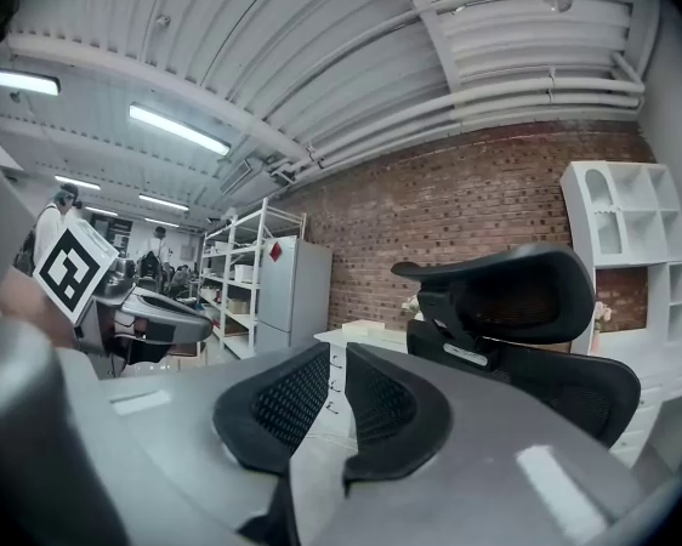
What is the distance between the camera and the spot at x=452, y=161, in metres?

around 1.313 m

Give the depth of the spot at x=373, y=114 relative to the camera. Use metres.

around 1.550 m

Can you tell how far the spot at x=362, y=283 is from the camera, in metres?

around 1.810 m

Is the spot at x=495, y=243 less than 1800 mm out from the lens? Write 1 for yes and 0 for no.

1

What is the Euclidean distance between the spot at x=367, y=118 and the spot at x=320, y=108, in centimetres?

around 51.9 cm

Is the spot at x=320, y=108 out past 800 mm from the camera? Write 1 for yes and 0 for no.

1

